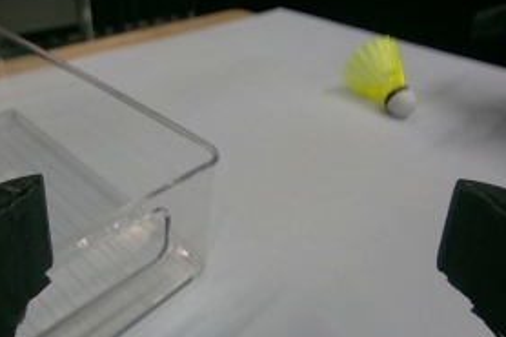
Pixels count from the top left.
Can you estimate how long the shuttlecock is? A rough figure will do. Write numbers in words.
eight centimetres
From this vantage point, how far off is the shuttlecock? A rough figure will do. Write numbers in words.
forty centimetres
